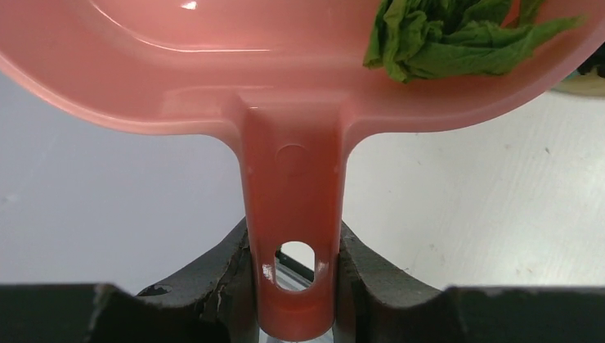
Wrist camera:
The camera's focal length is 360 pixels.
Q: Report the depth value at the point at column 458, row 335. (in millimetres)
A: It's about 31 millimeters away.
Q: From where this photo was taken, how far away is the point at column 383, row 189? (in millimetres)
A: Its depth is about 479 millimeters.
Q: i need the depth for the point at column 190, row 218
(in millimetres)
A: Approximately 486 millimeters.
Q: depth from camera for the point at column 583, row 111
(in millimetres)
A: Approximately 339 millimeters.
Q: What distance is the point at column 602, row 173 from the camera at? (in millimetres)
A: I'd estimate 336 millimeters.
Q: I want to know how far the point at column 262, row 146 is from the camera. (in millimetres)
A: The depth is 92 millimeters.
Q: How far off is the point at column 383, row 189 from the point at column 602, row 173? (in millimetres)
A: Close to 230 millimeters.
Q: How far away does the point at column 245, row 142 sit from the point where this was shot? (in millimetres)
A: About 91 millimeters from the camera.
